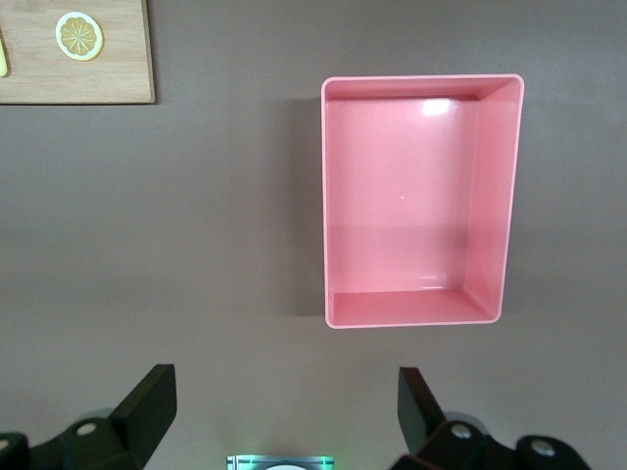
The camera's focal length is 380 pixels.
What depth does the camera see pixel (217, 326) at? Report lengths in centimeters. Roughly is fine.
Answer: 62 centimeters
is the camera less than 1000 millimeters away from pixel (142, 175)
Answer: yes
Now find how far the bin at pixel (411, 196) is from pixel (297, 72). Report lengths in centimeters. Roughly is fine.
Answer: 24 centimeters
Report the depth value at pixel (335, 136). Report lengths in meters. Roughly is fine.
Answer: 0.55 meters
